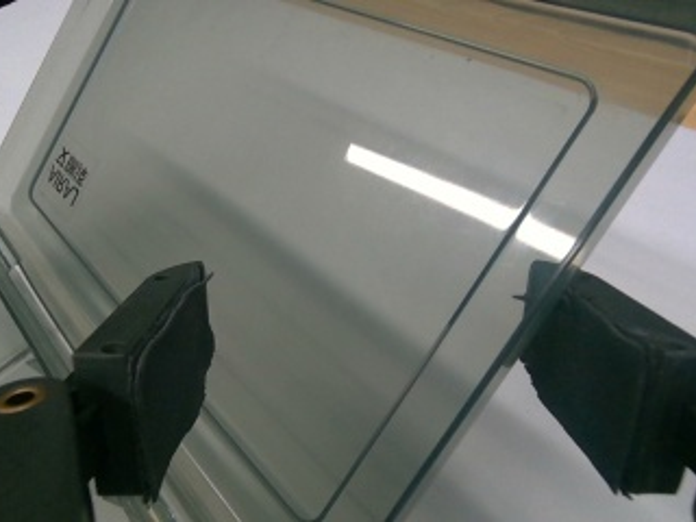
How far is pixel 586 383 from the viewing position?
3.10 inches

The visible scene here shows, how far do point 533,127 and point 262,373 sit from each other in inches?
6.60

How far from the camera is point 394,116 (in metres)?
0.243

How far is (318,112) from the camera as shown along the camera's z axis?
0.253 meters

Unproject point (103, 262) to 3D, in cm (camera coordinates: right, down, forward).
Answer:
(-10.8, 0.0, 20.2)

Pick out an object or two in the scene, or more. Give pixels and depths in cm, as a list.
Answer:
- lid (320, 218): 20.5 cm

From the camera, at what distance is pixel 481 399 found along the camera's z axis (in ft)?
0.490

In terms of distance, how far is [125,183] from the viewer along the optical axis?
0.234 m

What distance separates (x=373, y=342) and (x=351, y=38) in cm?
21.6

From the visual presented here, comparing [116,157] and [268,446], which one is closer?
[268,446]

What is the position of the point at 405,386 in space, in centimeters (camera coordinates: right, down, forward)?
(1.8, 4.1, 15.5)

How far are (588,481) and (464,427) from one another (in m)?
0.035

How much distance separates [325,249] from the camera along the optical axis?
7.64 inches

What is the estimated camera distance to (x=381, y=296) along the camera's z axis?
6.97 inches

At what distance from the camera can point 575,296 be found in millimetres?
82

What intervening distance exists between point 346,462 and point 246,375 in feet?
0.149

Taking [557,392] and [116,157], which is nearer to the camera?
[557,392]

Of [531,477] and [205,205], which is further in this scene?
[205,205]
